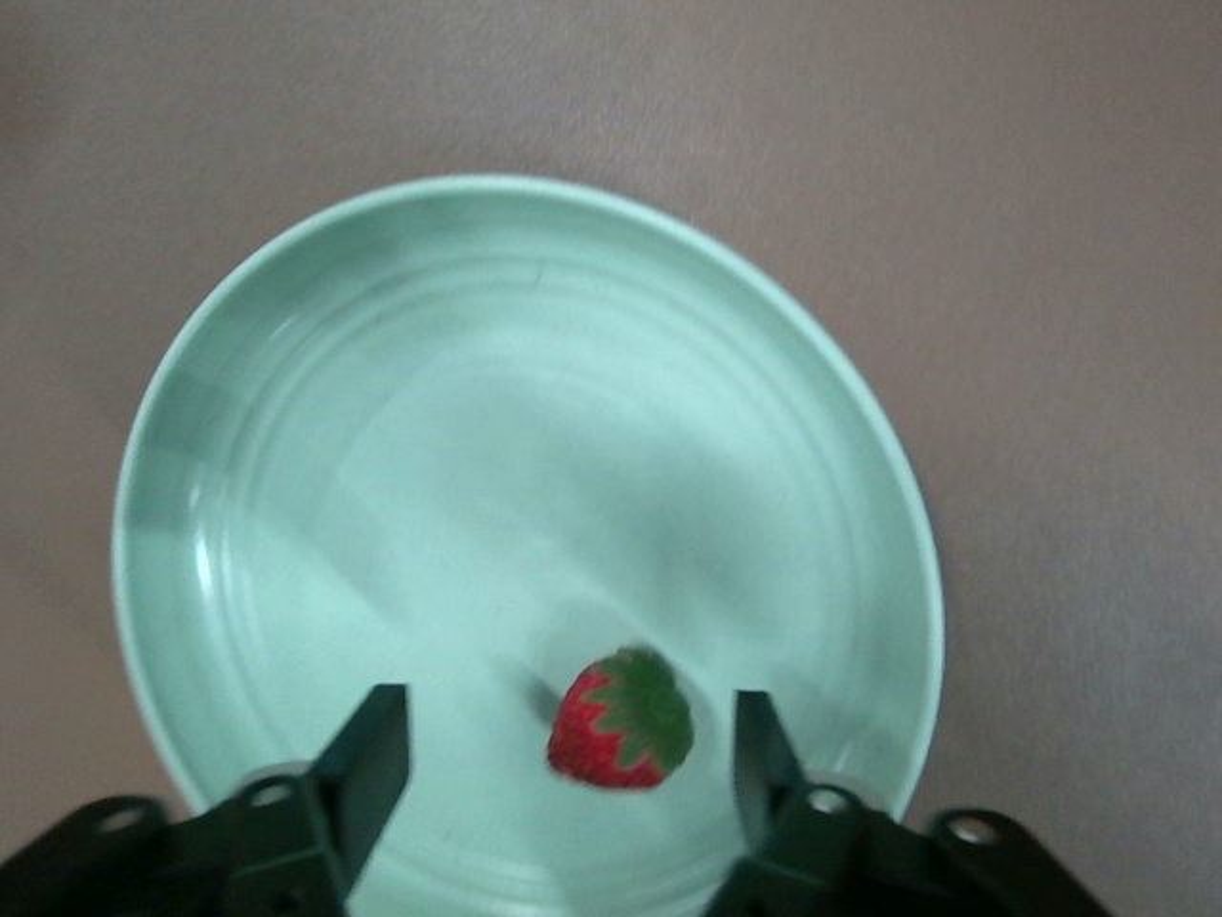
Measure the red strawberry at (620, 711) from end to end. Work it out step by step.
Physical size ≈ 3.1 cm
Opposite edges: (620, 650), (620, 788)
Apparent size = 788 - 650 = 138 px
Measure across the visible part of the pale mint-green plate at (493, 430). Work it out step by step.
Physical size ≈ 19.3 cm
Opposite edges: (115, 547), (932, 547)
Apparent size = 932 - 115 = 817 px
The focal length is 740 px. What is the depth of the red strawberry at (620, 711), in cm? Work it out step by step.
Depth = focal length × physical size / apparent size = 740 × 3.1 / 138 = 16.6 cm
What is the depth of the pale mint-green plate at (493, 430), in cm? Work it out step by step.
Depth = focal length × physical size / apparent size = 740 × 19.3 / 817 = 17.5 cm
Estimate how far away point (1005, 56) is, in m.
0.152
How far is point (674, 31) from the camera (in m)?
0.164
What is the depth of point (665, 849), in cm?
18.6
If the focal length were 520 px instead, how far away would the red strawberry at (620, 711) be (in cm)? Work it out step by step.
Depth = focal length × physical size / apparent size = 520 × 3.1 / 138 = 11.7 cm
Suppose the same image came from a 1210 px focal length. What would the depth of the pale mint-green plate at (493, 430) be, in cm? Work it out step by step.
Depth = focal length × physical size / apparent size = 1210 × 19.3 / 817 = 28.6 cm
